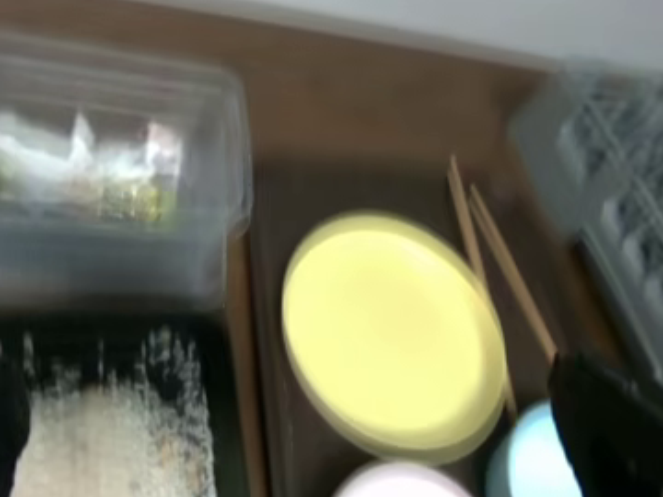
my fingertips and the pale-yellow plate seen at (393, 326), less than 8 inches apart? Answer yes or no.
No.
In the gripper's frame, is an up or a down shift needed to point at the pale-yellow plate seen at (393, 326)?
Down.
